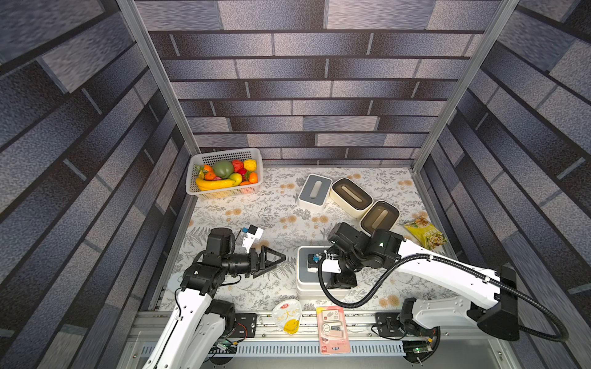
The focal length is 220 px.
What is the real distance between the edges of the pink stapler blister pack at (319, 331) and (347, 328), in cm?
9.6
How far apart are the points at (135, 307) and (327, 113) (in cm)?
106.4
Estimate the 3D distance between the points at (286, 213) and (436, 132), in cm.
82.4
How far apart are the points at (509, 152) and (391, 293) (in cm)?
61.2
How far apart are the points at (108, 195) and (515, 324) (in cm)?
99.1
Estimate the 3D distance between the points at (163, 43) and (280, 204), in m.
0.775
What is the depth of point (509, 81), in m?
0.713
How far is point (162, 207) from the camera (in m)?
0.914
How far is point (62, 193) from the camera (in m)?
0.521
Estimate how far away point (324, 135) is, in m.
1.126
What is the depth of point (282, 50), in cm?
83.1
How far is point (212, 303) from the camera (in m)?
0.681
